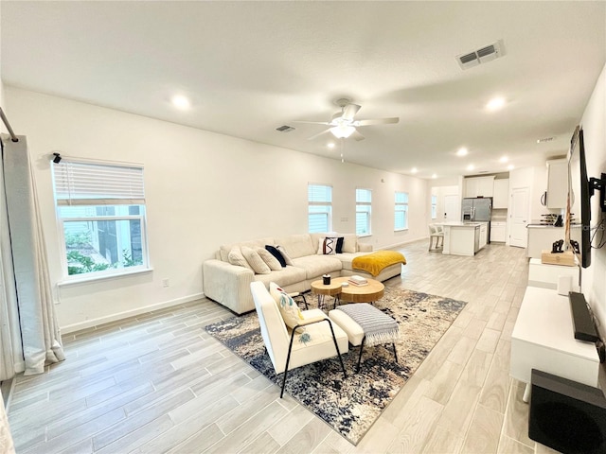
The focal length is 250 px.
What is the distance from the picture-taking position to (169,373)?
7.57ft

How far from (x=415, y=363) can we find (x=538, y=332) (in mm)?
991

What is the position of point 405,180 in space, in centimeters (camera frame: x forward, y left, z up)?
(981, -399, 182)

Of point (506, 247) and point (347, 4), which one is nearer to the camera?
point (347, 4)

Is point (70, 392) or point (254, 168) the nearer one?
point (70, 392)

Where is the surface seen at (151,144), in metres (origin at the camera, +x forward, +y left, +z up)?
(3.61, 2.16, 1.19)

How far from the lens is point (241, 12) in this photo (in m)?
1.74

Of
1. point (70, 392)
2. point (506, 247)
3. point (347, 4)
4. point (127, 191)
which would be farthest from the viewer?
point (506, 247)

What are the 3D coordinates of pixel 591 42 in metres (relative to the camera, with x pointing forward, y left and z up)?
(2.07, -2.36, 1.51)

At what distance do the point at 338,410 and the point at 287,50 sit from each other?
288cm

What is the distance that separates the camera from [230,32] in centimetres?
193

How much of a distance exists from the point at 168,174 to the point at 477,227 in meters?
8.21

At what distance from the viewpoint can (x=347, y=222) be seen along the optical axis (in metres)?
7.27

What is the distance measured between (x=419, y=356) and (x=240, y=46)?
326 cm

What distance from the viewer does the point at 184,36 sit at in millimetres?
1970

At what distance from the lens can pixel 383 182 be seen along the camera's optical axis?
863cm

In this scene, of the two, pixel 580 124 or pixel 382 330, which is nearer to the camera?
pixel 382 330

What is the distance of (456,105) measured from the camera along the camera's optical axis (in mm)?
3287

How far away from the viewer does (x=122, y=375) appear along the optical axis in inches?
90.4

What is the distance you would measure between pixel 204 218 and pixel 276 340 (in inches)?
113

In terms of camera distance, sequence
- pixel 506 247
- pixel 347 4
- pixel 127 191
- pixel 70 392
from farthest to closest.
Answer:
pixel 506 247 > pixel 127 191 > pixel 70 392 > pixel 347 4

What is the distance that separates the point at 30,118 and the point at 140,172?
3.71 ft

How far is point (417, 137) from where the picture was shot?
477cm
